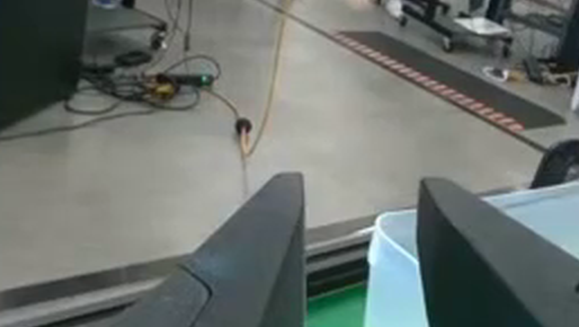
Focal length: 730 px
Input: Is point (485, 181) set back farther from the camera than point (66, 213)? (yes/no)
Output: yes
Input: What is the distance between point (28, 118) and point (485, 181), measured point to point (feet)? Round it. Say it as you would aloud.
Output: six feet
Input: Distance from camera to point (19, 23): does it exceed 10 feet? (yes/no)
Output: no
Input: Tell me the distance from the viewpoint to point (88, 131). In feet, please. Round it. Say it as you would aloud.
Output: nine feet
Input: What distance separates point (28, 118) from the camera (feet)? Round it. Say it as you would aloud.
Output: nine feet
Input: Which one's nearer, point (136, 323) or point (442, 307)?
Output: point (136, 323)
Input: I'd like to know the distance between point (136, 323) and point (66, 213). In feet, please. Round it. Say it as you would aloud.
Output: seven feet
